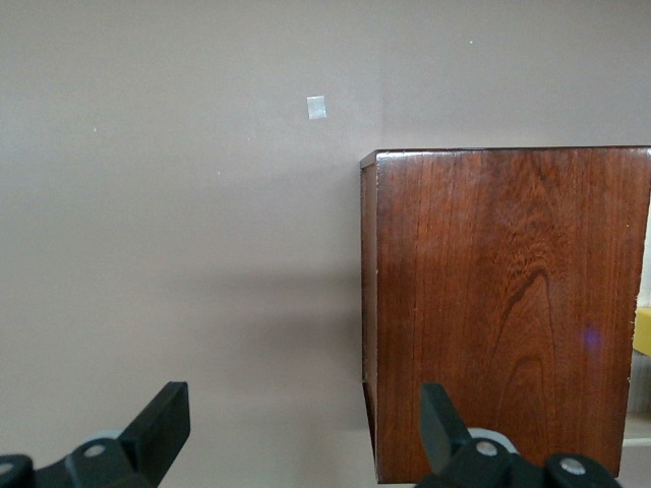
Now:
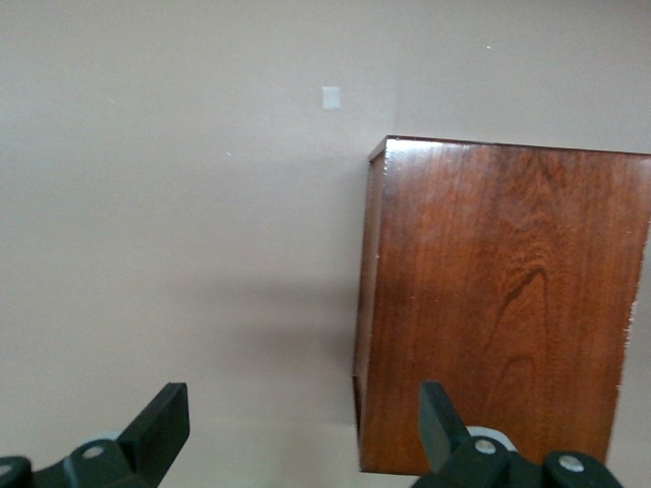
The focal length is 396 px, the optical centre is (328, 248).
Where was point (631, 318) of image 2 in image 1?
[636, 310]
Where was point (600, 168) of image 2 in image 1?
[594, 164]
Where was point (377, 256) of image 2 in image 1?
[377, 271]
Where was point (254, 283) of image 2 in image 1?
[256, 299]
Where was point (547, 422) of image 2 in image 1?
[560, 419]
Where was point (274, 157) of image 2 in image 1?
[264, 171]
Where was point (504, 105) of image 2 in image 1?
[491, 99]
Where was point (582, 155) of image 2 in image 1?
[574, 152]
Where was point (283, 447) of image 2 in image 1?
[299, 458]
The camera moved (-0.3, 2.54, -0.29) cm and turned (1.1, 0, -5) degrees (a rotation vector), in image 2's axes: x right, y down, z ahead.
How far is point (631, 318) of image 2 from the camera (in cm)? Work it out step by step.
Match in image 1: (636, 310)
Lens distortion: small
Without the rotation = (636, 310) rotated by (-1.1, 0, 5) degrees = (630, 345)
Parallax in y = 345 - 318 = 27 px
Pixels from centre = 345 - 248 = 97 px
Depth = (focal length * move down - pixels from centre * move ahead) / parallax = (396 * 2.54 - 97 * (-0.29)) / 27 = (1005.84 - (-28.13)) / 27 = 1033.97 / 27 = 38.3 cm
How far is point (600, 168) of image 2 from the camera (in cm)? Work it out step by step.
Match in image 1: (594, 164)
Lens distortion: small
Without the rotation = (594, 164) rotated by (-1.1, 0, 5) degrees = (599, 195)
Parallax in y = 195 - 168 = 27 px
Pixels from centre = 195 - 248 = -53 px
Depth = (focal length * move down - pixels from centre * move ahead) / parallax = (396 * 2.54 - (-53) * (-0.29)) / 27 = (1005.84 - 15.37) / 27 = 990.47 / 27 = 36.7 cm
